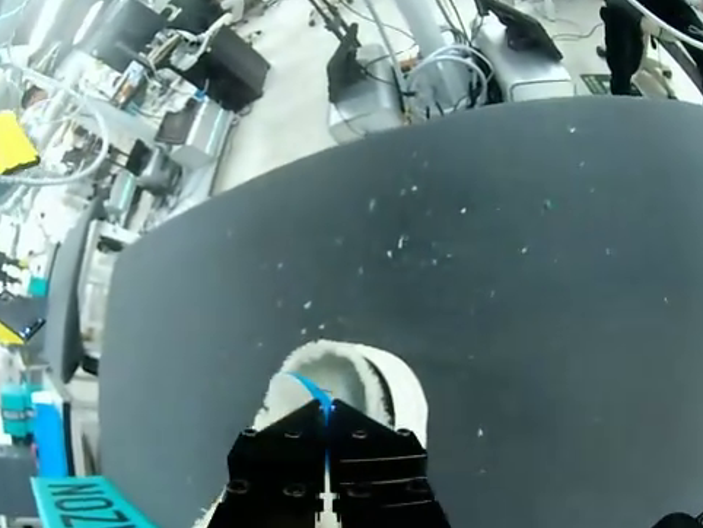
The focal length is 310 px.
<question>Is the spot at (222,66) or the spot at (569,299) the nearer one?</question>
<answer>spot at (569,299)</answer>
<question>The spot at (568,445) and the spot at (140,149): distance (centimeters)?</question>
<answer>250.2</answer>
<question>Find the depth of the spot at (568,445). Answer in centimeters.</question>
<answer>10.9</answer>
